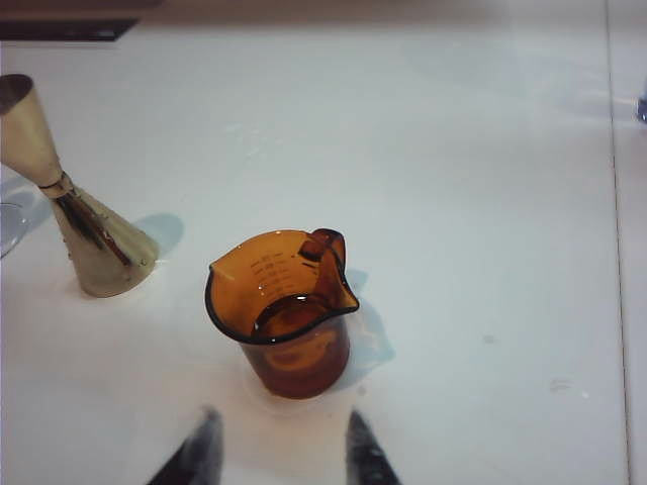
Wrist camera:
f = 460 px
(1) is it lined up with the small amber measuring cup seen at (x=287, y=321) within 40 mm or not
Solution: no
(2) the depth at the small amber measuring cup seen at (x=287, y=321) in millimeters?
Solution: It's 232 mm away.
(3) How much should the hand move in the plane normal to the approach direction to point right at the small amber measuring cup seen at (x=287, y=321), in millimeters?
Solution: Go 15 mm to the left and 75 mm down.
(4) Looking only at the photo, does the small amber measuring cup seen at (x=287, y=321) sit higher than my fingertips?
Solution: Yes.
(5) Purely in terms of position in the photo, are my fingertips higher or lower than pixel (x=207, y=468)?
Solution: In the photo, the fingertips appear higher than pixel (x=207, y=468).
